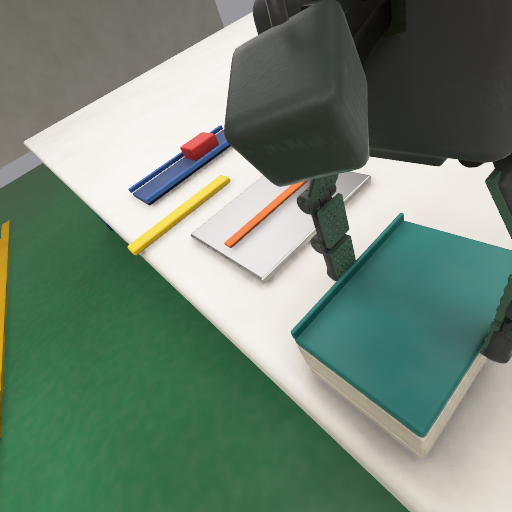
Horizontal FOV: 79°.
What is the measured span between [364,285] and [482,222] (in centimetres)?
17.7

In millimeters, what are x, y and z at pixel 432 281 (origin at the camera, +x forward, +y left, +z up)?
(226, -130, -19)

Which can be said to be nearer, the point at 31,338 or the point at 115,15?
the point at 31,338

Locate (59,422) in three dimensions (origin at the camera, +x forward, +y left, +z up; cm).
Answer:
(130.8, 83.7, -70.9)

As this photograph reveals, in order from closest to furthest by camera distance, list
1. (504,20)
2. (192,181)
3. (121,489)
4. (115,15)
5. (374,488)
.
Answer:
(504,20) → (192,181) → (374,488) → (121,489) → (115,15)

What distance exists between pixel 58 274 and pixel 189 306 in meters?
1.316

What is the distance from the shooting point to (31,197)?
391.0cm

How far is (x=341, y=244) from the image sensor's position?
0.236m

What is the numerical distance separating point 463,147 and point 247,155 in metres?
0.073

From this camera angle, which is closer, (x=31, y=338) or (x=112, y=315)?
(x=112, y=315)

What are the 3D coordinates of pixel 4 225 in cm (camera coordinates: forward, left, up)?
(344.3, 282.1, 34.2)

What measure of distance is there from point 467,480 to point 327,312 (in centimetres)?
13.1

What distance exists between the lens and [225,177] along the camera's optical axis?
1.879 feet

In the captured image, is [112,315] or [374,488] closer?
[374,488]

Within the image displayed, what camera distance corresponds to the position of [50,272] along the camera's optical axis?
2295mm

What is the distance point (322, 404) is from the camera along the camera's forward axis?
25.2 centimetres

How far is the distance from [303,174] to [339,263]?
0.183 metres

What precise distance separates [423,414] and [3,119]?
8.147 m

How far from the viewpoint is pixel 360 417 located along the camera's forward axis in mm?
235

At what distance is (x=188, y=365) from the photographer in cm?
128.0

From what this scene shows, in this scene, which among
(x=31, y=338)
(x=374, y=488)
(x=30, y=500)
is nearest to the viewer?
(x=374, y=488)

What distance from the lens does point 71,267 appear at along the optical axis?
87.98 inches

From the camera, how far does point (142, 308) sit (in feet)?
5.373
